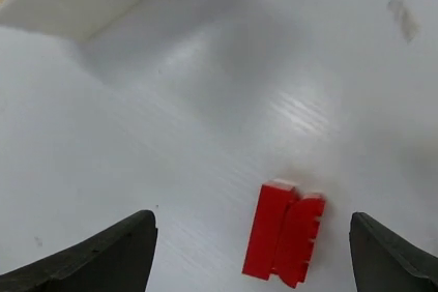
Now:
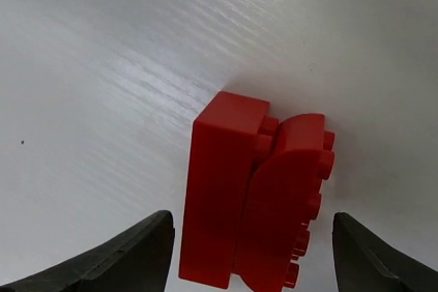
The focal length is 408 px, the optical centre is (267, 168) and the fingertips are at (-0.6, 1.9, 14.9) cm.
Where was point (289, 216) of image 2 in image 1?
[303, 236]
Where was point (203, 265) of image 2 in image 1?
[256, 266]
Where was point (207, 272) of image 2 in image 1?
[258, 270]
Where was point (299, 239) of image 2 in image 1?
[307, 250]
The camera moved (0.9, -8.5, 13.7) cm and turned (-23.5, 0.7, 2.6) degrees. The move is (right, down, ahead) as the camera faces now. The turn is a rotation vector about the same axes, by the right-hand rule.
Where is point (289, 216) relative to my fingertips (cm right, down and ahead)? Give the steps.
Match in image 1: (303, 236)
Lens distortion: small
With the camera's turn undone = (303, 236) rotated by (23.5, -0.7, -2.6) degrees = (298, 64)
Shift in y = 64 - 216 = -152 px
Pixels from centre = 64 - 168 = -104 px
Depth = (focal length * move down - pixels from centre * move ahead) / shift = (408 * (-8.5) - (-104) * 13.7) / (-152) = (-3468 - (-1424.8)) / (-152) = -2043.2 / (-152) = 13.4 cm
Right of the camera = (x - centre x) * depth / focal length = (289 - 267) * 13.4 / 408 = 0.7 cm
Down from the camera = (y - centre y) * depth / focal length = (216 - 168) * 13.4 / 408 = 1.6 cm
From the fingertips = (right, down, depth) - fingertips = (0.7, 1.6, 13.4) - (-0.6, 1.9, 14.9) = (1.3, -0.3, -1.5) cm
Is that point where the fingertips would close? maybe
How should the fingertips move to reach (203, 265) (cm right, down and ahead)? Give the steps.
Match in image 1: (256, 266)
Lens distortion: small
With the camera's turn undone = (256, 266) rotated by (23.5, -0.7, -2.6) degrees = (252, 97)
Shift in y = 97 - 265 = -168 px
Pixels from centre = 97 - 168 = -71 px
Depth = (focal length * move down - pixels from centre * move ahead) / shift = (408 * (-8.5) - (-71) * 13.7) / (-168) = (-3468 - (-972.7)) / (-168) = -2495.3 / (-168) = 14.9 cm
Right of the camera = (x - centre x) * depth / focal length = (203 - 267) * 14.9 / 408 = -2.3 cm
Down from the camera = (y - centre y) * depth / focal length = (265 - 168) * 14.9 / 408 = 3.5 cm
From the fingertips = (right, down, depth) - fingertips = (-2.3, 3.5, 14.9) - (-0.6, 1.9, 14.9) = (-1.7, 1.6, 0.0) cm
Is that point where the fingertips would close? maybe
